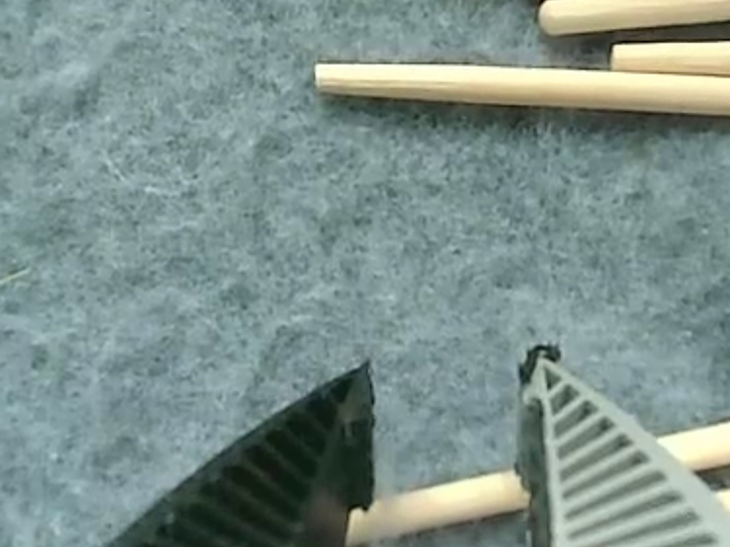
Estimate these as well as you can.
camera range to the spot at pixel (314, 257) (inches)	5.4
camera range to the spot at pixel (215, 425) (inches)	5.4
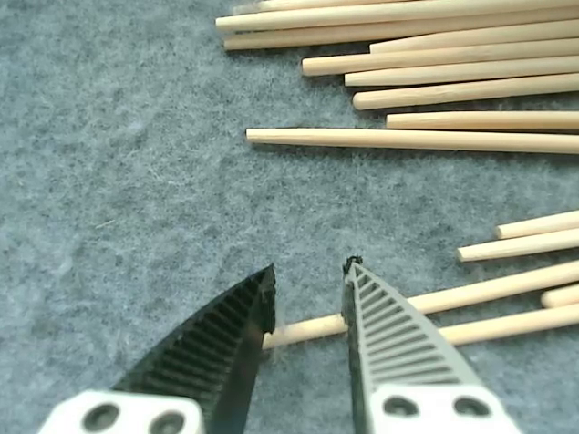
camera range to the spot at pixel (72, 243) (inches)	5.5
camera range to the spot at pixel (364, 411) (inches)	3.0
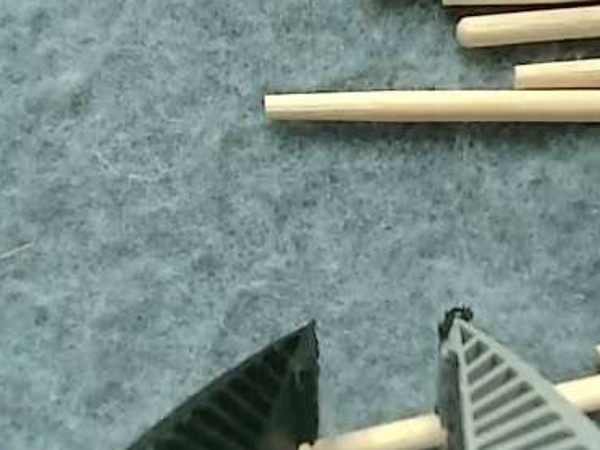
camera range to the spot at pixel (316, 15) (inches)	5.5
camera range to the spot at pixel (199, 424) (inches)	3.8
